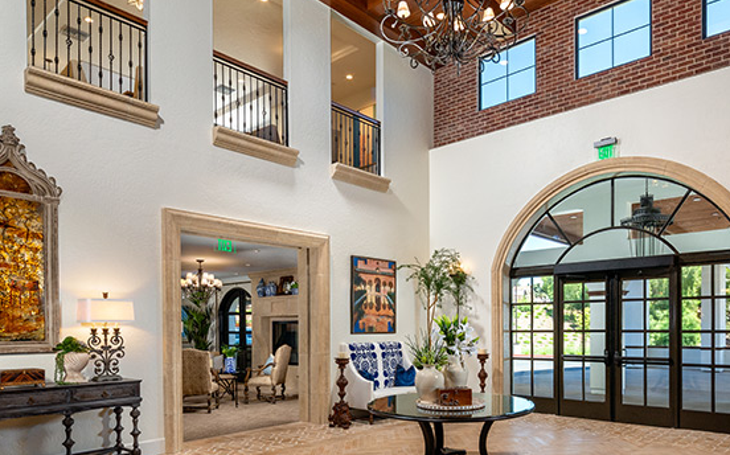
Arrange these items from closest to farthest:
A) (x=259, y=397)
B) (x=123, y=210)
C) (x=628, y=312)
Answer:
(x=123, y=210)
(x=628, y=312)
(x=259, y=397)

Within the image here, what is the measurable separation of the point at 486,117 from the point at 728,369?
4963 mm

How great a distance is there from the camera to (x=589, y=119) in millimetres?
8376

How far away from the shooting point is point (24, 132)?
5.95 m

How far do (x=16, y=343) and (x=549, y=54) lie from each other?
7.48 m

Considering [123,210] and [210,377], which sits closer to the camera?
[123,210]

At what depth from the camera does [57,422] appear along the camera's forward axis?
5.97 meters

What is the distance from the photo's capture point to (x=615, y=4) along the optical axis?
8.34 m

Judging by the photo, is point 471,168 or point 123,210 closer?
point 123,210

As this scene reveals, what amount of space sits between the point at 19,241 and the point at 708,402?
7.44m

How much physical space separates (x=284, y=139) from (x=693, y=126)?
16.9 feet

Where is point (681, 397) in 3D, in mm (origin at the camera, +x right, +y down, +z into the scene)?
(3856, 2071, 7380)

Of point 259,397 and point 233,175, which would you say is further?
point 259,397

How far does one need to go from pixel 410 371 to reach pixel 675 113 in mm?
4906

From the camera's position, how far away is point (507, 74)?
964cm

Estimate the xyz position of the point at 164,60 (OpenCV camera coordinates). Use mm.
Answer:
(-2159, -1826, 7011)

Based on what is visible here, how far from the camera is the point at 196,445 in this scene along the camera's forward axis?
7.10 metres

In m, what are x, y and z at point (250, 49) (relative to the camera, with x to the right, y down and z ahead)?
(-1.91, -3.01, 10.72)

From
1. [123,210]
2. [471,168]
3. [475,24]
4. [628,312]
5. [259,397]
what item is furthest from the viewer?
[259,397]

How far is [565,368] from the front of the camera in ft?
28.4

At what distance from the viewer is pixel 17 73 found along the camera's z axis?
5.94 m

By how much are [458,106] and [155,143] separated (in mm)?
5148

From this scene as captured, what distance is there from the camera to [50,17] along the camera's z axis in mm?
9712
